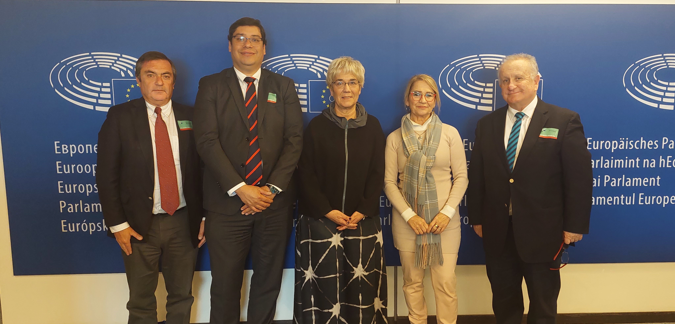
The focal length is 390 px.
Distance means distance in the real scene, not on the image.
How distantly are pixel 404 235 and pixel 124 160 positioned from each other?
1.77m

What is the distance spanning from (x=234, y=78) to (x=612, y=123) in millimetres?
2678

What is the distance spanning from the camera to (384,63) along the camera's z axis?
2.74 metres

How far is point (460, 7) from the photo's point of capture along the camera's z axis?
2.70 m

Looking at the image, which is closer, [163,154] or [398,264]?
[163,154]

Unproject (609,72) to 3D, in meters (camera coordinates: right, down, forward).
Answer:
(1.96, -0.65, 2.76)

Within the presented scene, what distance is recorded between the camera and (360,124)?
236 cm

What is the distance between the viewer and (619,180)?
283 cm

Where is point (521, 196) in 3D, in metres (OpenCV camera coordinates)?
(1.11, 0.21, 2.32)

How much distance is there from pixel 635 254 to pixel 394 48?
2.42 meters

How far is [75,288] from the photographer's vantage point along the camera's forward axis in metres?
2.89

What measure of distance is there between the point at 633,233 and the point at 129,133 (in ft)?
11.7

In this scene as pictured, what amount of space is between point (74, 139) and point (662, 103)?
13.8 ft

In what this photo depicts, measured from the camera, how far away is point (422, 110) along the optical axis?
2406 millimetres

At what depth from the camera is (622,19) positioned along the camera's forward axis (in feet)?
8.96

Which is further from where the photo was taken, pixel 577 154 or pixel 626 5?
pixel 626 5

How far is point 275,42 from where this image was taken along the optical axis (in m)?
2.71

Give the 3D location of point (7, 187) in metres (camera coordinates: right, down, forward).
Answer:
(-2.33, 0.18, 2.75)

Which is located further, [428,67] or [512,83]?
[428,67]

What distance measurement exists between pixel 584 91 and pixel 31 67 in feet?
12.7

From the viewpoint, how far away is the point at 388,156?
8.18 feet
